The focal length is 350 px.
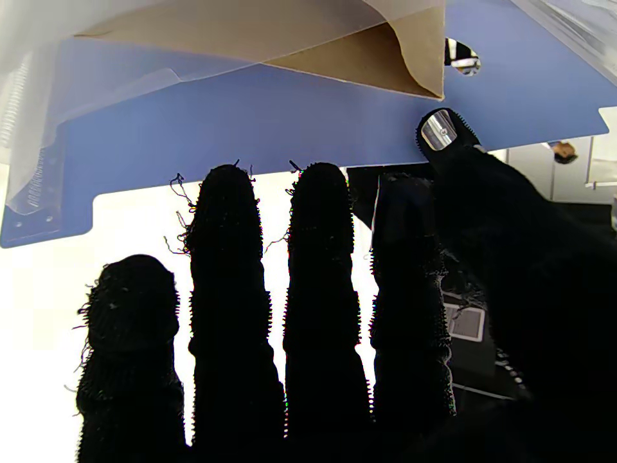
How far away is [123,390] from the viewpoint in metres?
0.089

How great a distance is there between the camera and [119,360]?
8.9cm

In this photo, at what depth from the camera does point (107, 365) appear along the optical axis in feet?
0.294

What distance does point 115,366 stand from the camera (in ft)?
0.293

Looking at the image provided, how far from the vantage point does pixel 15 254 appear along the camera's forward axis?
0.347m
